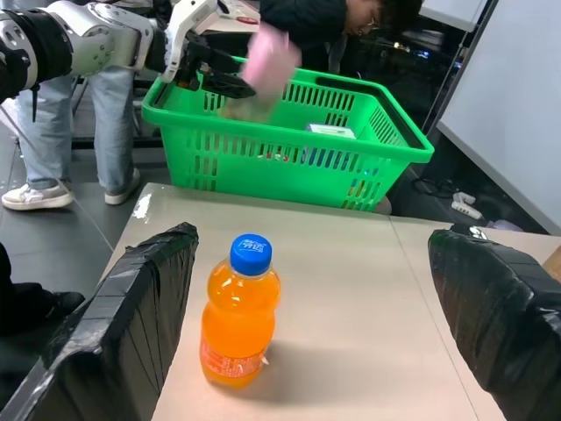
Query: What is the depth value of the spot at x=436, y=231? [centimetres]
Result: Approx. 10.5 cm
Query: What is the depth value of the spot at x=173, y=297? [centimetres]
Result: Approx. 8.4 cm
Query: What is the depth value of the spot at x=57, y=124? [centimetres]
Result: Approx. 123.6 cm
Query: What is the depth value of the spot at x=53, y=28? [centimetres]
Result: Approx. 31.5 cm
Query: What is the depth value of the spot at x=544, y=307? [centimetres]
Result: Approx. 6.0 cm
